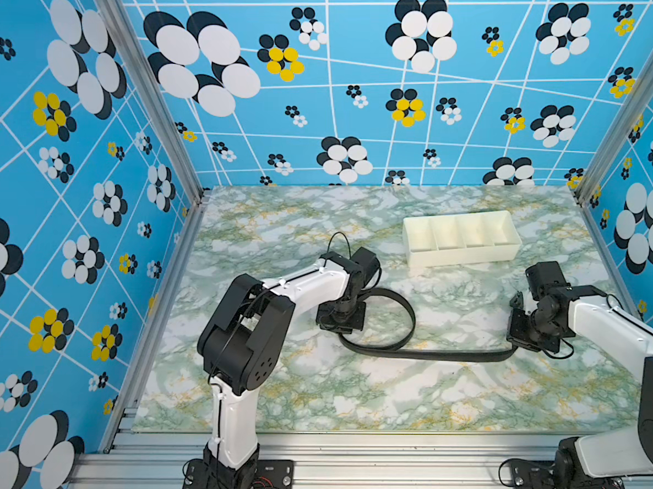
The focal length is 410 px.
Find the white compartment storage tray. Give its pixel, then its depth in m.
(468, 237), 1.119 m
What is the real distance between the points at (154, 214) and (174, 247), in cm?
13.0
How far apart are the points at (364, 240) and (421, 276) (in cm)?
18.9
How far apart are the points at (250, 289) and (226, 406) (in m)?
0.172
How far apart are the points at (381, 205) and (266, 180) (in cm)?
36.3
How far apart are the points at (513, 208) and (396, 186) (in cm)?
35.5
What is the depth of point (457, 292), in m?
1.016
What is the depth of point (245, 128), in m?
1.101
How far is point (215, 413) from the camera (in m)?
0.589
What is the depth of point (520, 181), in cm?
124.0
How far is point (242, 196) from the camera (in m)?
1.233
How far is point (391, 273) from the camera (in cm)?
105.4
